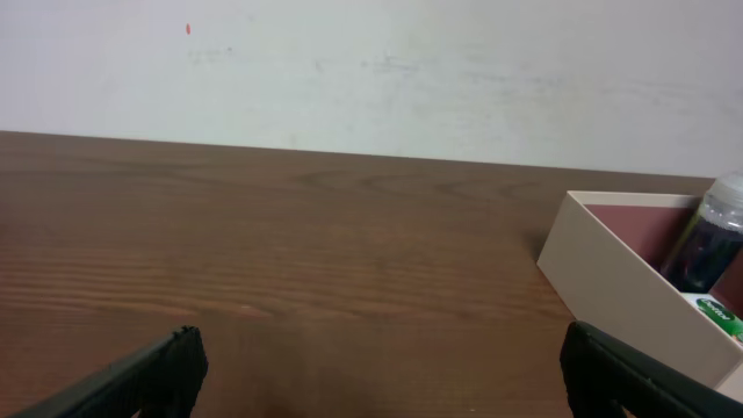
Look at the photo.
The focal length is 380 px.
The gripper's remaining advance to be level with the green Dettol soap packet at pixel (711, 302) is 20 cm.
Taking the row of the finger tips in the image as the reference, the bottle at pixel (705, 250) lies above it.
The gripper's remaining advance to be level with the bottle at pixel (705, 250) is 23 cm.
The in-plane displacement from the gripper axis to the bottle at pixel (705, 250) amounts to 31 cm right and 12 cm down.
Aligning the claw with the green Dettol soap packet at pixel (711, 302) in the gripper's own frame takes 30 cm right and 15 cm down.
